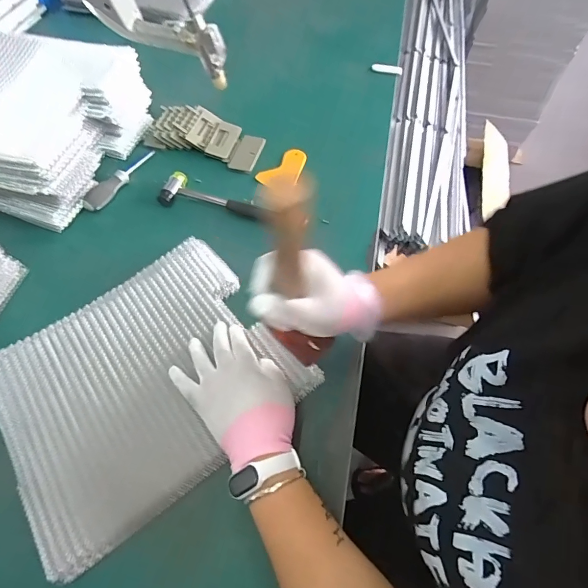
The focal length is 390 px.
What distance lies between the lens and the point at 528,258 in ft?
1.087

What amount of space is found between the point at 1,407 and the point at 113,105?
18.95 inches

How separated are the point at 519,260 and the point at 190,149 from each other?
56.5cm

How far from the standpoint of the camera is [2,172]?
554mm

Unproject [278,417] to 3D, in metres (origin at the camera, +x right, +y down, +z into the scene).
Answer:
(-0.016, 0.127, 0.399)

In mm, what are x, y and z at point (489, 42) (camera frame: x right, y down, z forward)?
(669, -862, 1337)

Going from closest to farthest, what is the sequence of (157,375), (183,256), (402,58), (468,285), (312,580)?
(312,580) < (468,285) < (157,375) < (183,256) < (402,58)

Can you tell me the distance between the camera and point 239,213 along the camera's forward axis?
2.056 ft

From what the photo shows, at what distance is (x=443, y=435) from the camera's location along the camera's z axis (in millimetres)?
327

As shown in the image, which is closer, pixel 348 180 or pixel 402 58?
pixel 348 180

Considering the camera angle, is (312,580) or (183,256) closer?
(312,580)

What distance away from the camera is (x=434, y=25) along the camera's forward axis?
108.5 centimetres

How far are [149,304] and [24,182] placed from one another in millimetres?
260

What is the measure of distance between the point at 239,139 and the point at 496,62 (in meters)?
1.230

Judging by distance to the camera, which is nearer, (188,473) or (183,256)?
(188,473)

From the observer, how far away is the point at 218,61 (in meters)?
0.271

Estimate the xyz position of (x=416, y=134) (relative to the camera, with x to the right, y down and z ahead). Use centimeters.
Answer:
(28.2, -36.6, 90.0)

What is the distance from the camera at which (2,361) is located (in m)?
0.483

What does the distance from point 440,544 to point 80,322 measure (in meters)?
0.478

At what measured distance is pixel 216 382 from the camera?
446 millimetres

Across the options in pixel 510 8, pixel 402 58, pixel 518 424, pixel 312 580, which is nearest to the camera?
pixel 518 424

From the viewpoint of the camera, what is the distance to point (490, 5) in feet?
3.976

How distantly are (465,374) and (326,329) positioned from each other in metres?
0.122
